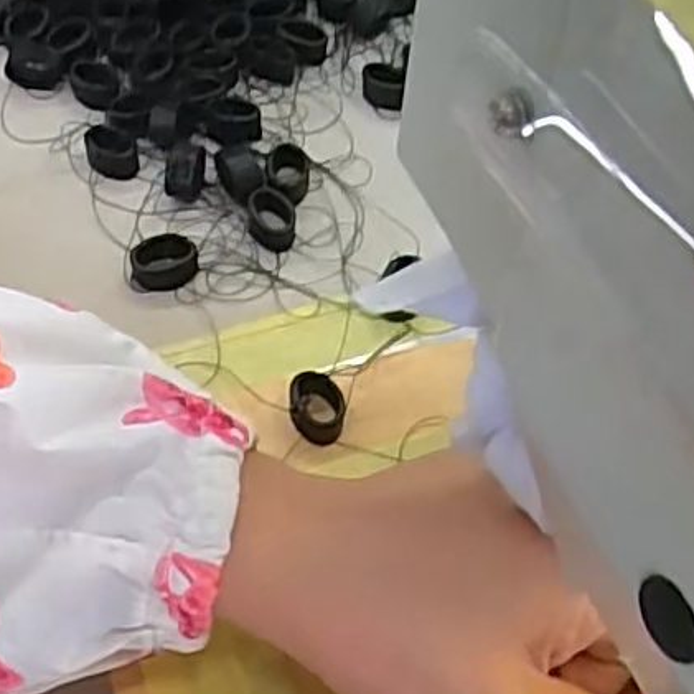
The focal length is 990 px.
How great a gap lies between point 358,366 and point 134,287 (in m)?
0.079

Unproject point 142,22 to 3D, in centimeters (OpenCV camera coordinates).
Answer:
(-7.8, -12.3, 38.3)

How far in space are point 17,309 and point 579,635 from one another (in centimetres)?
14.6

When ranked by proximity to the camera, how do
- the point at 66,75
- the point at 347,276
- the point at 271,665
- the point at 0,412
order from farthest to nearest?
1. the point at 66,75
2. the point at 347,276
3. the point at 271,665
4. the point at 0,412

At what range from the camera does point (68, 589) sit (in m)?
0.204

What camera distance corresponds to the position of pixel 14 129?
355 millimetres

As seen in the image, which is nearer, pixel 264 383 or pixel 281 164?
pixel 264 383

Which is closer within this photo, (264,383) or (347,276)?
(264,383)

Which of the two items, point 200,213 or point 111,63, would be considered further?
point 111,63

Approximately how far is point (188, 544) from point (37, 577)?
33mm

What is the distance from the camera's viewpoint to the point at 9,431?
198 millimetres

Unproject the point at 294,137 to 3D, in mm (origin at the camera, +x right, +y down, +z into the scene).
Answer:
(-19, -74, 356)

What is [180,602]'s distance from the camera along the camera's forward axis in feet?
0.675

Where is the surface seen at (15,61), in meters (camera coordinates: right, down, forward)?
(-0.122, -0.104, 0.367)

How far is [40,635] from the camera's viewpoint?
0.670ft

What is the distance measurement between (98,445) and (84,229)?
0.142 metres

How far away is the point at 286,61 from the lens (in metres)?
0.387

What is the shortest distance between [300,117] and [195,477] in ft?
0.624

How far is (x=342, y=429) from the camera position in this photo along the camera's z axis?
0.941 feet

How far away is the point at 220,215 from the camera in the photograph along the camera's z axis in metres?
0.328

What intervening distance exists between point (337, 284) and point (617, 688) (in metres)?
0.152

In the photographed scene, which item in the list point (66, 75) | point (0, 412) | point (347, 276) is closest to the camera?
point (0, 412)

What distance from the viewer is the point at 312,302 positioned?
1.044 ft
